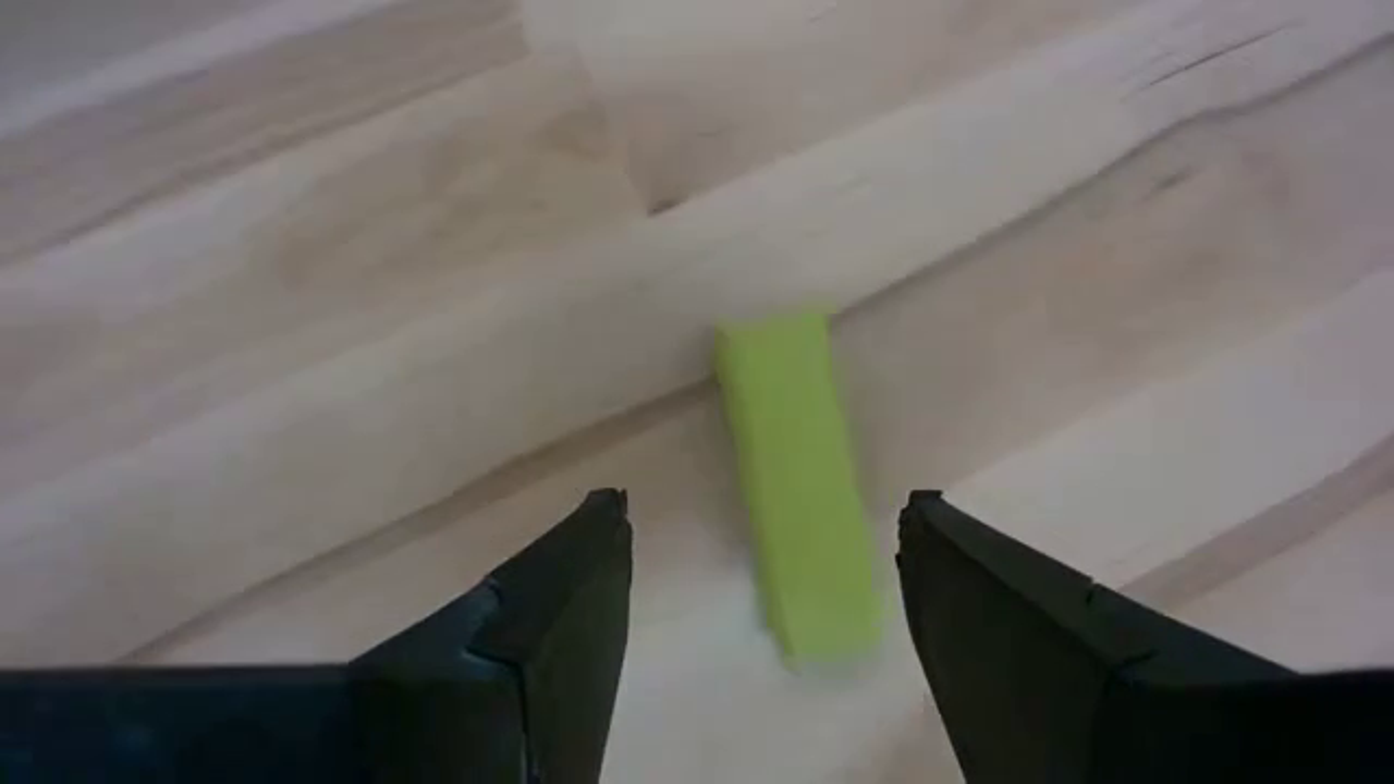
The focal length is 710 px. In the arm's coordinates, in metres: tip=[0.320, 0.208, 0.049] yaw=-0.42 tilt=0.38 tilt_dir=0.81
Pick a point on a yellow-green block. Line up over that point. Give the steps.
Yellow-green block: pixel (820, 584)
Going straight down, the gripper lands at: (716, 483)
Error right in the picture ≈ 0.020 m
Error up in the picture ≈ -0.021 m
Picture right, in the arm's axes = (cos(yaw), sin(yaw)) = (cos(-0.42), sin(-0.42)) = (0.913, -0.408)
Picture up, in the arm's axes = (-sin(yaw), cos(yaw)) = (0.408, 0.913)
Move = error right · picture right + error up · picture up = 0.020 · (0.913, -0.408) + (-0.021) · (0.408, 0.913) = (0.010, -0.027) m
Target = tip + move = (0.320, 0.208) + (0.010, -0.027) = (0.330, 0.181) m
Length of the move = √(0.010² + (-0.027)²) = 0.029 m
Lined up to begin with (within 0.02 m)? 0.029 ≥ 0.02, so no
